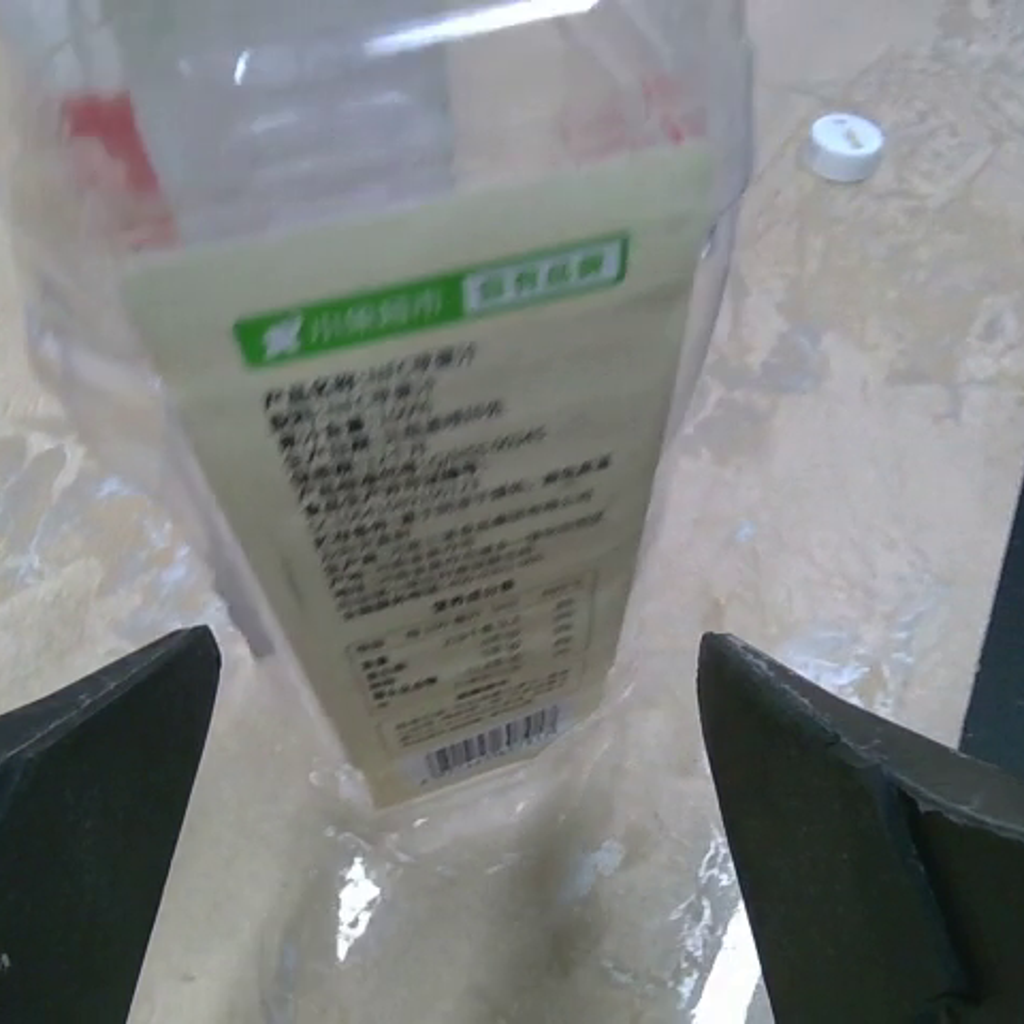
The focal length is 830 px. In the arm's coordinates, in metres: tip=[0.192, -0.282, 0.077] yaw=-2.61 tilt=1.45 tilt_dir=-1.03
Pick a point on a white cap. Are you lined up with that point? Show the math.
White cap: pixel (845, 144)
Going straight down, the gripper lands at: (472, 776)
Gap right in the image: about 0.146 m
Gap up in the image: about 0.249 m
Image right, in the arm's axes = (cos(yaw), sin(yaw)) = (cos(-2.61), sin(-2.61)) = (-0.862, -0.507)
Image up, in the arm's axes = (-sin(yaw), cos(yaw)) = (0.507, -0.862)
Move = gap right * image right + gap up * image up = 0.146 * (-0.862, -0.507) + 0.249 * (0.507, -0.862) = (0.000, -0.289) m
Goal = tip + move = (0.192, -0.282) + (0.000, -0.289) = (0.192, -0.571) m
Distance to move = sqrt(0.000^2 + (-0.289)^2) = 0.289 m
Lined up (within 0.02 m)? 0.289 >= 0.02, so no
